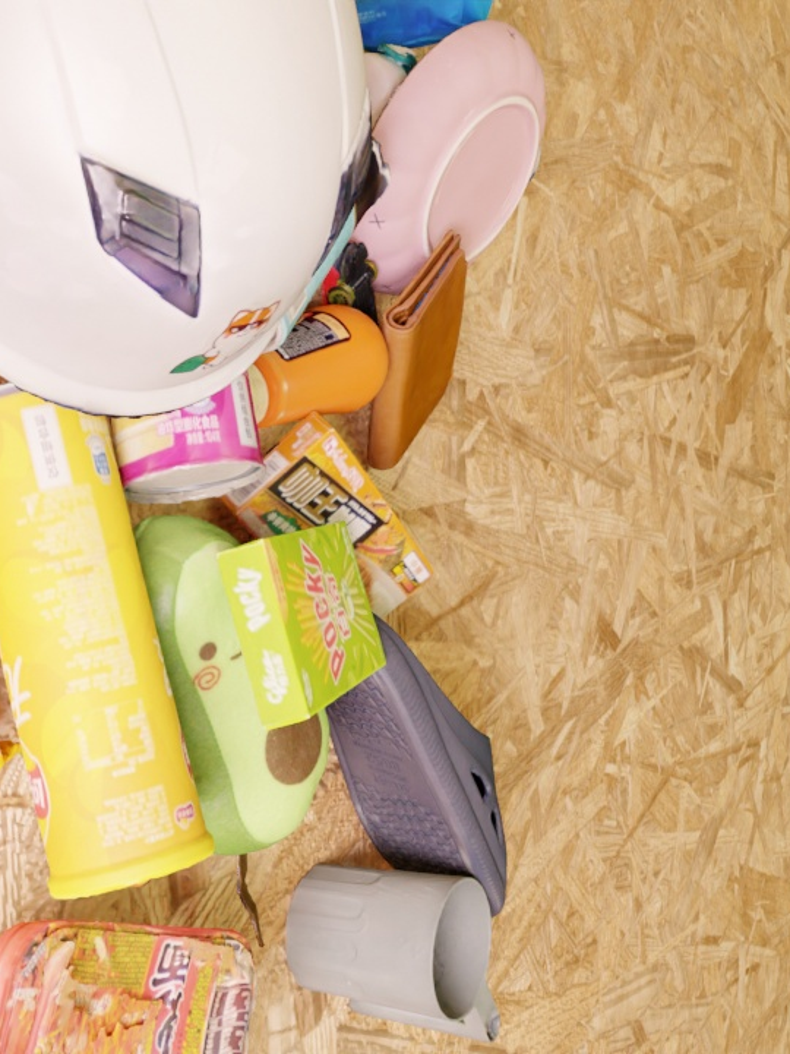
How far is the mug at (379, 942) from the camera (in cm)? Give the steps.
Edge pixels: (286, 952), (490, 952)
True span across the line of sight ~ 12.7 cm
Span in pixels = 490 - 286 = 204 px
Focal length ~ 1340 px
Distance = focal length * true span / span in pixels = 1340 * 12.7 / 204 = 83.4 cm
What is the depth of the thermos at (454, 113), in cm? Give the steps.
Edge pixels: (469, 24), (468, 207)
True span across the line of sight ~ 12.8 cm
Span in pixels = sqrt((469 - 468)**2 + (207 - 24)**2) = 183 px
Distance = focal length * true span / span in pixels = 1340 * 12.8 / 183 = 93.7 cm
